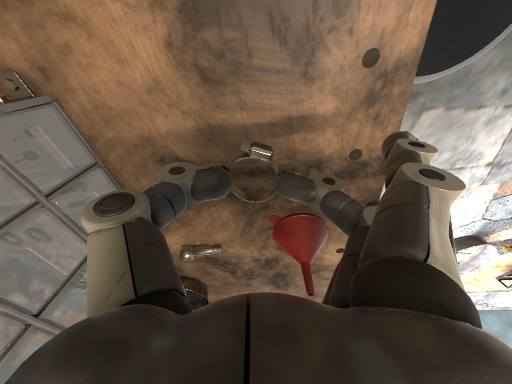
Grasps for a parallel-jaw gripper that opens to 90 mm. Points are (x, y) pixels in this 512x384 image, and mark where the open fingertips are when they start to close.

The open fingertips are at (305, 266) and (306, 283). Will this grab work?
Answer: Yes

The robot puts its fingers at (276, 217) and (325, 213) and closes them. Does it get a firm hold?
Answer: No

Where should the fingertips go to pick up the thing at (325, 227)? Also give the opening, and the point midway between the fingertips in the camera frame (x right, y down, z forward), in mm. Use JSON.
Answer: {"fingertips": [[293, 275], [320, 270]], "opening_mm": 46, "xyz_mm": [84, 134, 311]}

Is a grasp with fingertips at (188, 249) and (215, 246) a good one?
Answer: No

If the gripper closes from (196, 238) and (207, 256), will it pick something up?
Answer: Yes

